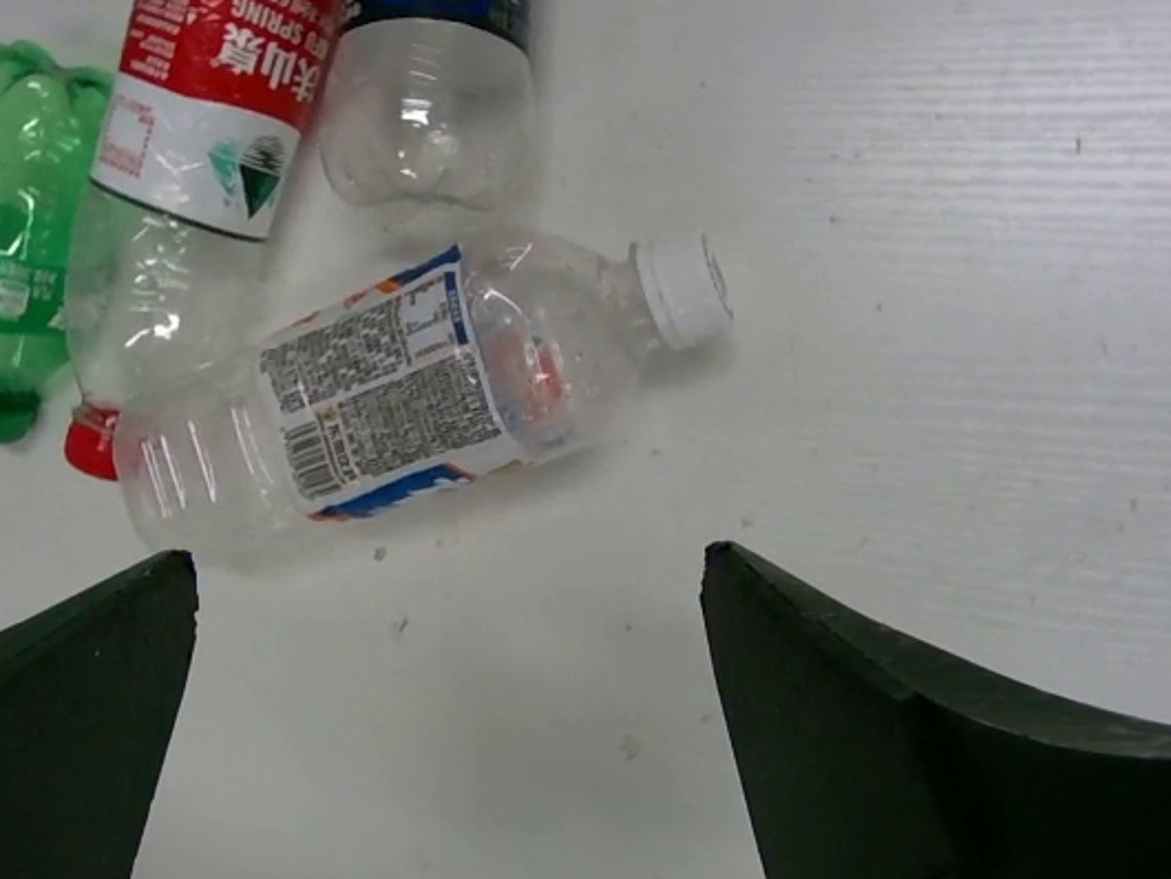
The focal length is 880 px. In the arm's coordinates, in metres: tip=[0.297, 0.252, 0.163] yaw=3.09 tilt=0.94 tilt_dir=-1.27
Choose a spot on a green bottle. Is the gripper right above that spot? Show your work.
Green bottle: pixel (25, 113)
Spot straight below the gripper: (652, 508)
Gap right in the image ≈ -0.205 m
Gap up in the image ≈ 0.140 m
Image right, in the arm's axes = (cos(yaw), sin(yaw)) = (cos(3.09), sin(3.09)) = (-0.999, 0.052)
Image up, in the arm's axes = (-sin(yaw), cos(yaw)) = (-0.052, -0.999)
Move = gap right × image right + gap up × image up = -0.205 × (-0.999, 0.052) + 0.140 × (-0.052, -0.999) = (0.198, -0.151) m
New position = tip + move = (0.297, 0.252) + (0.198, -0.151) = (0.495, 0.101) m
Distance to move = √(0.198² + (-0.151)²) = 0.249 m
Lined up (within 0.02 m)? 0.249 ≥ 0.02, so no
